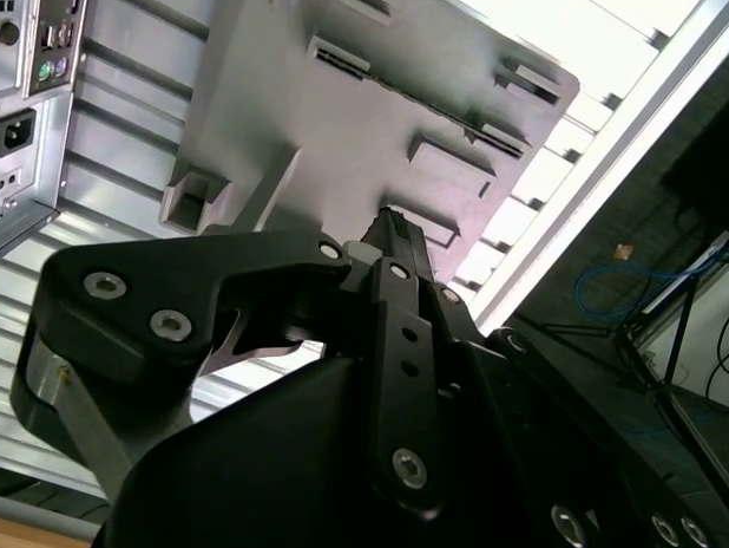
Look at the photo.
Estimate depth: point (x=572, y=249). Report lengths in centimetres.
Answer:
125.8 centimetres
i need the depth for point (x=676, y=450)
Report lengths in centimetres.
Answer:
167.5 centimetres
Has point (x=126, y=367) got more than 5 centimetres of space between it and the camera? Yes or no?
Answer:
yes
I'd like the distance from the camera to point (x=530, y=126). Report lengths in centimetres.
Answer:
29.7 centimetres
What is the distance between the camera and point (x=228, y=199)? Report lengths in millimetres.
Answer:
330 millimetres
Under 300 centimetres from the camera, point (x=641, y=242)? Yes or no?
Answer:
yes
